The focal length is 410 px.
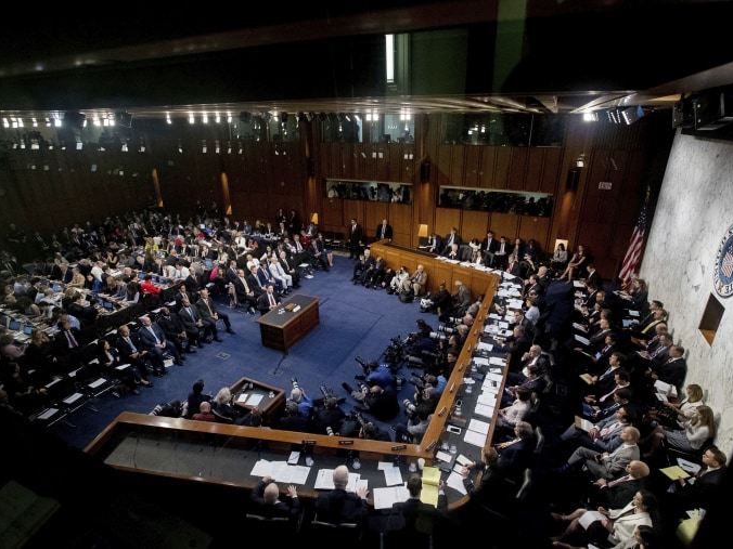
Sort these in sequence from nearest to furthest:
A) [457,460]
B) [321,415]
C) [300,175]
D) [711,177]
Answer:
[457,460] → [321,415] → [711,177] → [300,175]

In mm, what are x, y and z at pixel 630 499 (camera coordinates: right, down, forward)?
(2744, 2346, 4279)

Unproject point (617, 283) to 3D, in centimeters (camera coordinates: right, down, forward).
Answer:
(721, 25, 1182)

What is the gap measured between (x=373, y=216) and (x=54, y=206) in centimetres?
1250

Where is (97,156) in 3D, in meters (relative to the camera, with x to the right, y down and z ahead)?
(-11.33, -4.97, 16.80)

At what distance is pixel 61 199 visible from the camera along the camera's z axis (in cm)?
1580

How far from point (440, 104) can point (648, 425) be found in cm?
490

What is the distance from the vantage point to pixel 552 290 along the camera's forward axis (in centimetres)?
911

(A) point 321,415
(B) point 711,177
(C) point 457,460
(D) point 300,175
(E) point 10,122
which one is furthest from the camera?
(D) point 300,175

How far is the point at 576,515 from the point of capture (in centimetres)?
432

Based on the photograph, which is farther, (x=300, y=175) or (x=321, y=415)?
(x=300, y=175)

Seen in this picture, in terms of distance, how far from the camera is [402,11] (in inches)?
36.4

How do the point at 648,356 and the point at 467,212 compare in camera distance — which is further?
the point at 467,212

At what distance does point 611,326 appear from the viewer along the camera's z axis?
7695 mm

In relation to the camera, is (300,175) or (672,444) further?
(300,175)

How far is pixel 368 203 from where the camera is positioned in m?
14.7

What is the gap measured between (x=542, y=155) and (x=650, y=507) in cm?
1018

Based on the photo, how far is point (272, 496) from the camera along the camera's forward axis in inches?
157

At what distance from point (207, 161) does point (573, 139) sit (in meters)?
13.9

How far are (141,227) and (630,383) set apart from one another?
53.3ft

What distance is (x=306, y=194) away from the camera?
15672mm

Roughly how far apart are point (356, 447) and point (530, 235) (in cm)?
1015

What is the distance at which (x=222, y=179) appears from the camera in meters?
17.2
